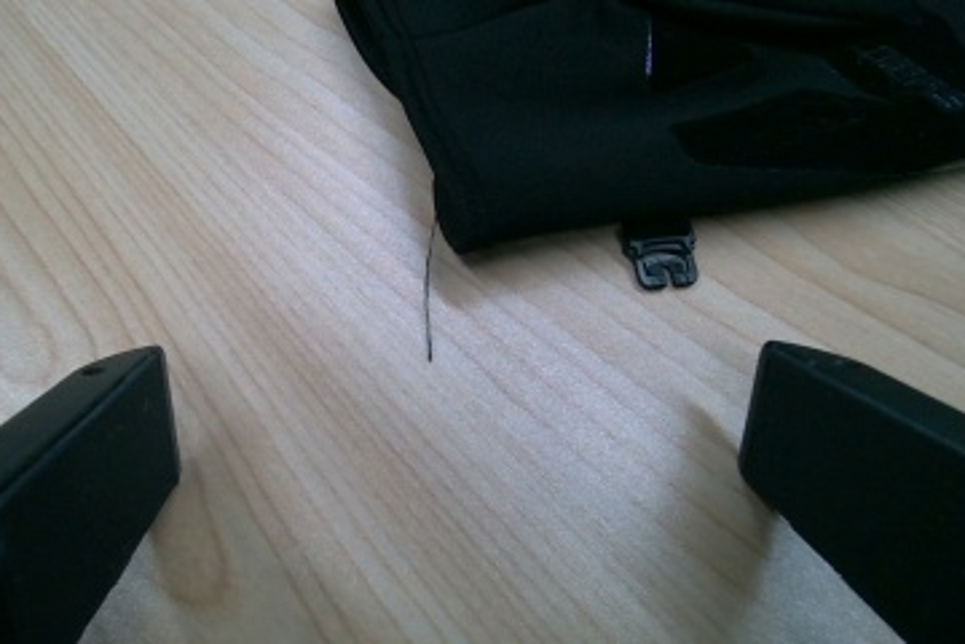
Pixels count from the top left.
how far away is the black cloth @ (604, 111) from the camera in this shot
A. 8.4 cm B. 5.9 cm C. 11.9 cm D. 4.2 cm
C.
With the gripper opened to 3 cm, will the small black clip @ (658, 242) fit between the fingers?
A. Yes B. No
A.
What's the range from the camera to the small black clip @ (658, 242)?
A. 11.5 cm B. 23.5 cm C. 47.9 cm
A.
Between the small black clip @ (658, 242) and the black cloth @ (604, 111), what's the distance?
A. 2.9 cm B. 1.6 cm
A.
